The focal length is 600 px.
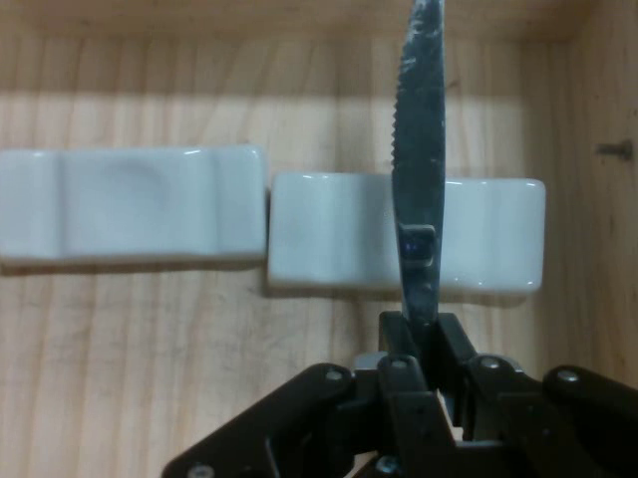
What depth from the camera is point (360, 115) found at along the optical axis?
0.833 feet

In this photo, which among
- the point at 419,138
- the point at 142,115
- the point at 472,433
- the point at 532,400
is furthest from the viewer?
the point at 142,115

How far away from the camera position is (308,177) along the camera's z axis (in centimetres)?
22.5

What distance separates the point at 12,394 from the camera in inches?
9.07

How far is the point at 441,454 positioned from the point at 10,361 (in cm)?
19.3

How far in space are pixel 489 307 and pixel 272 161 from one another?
0.105 m

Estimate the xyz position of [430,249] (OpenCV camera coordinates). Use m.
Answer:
(0.032, 0.003, 0.172)

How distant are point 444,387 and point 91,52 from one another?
202 millimetres

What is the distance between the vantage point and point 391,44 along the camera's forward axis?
259 mm

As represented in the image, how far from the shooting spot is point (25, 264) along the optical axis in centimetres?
23.1

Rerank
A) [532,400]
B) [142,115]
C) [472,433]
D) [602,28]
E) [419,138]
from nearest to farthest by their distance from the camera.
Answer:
1. [532,400]
2. [472,433]
3. [419,138]
4. [602,28]
5. [142,115]

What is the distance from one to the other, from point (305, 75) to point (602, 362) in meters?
0.163

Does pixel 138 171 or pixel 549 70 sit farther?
pixel 549 70

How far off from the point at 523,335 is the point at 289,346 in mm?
91

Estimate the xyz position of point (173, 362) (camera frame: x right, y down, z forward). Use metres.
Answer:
(-0.056, 0.048, 0.233)

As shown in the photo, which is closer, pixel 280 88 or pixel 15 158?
pixel 15 158

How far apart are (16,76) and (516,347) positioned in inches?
9.18

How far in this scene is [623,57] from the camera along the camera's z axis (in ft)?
0.693

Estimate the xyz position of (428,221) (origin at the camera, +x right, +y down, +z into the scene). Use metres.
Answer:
(0.031, -0.005, 0.171)

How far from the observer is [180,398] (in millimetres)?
230

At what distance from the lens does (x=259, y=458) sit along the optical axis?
103mm

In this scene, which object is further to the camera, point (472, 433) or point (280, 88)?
point (280, 88)

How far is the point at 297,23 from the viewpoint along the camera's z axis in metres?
0.249
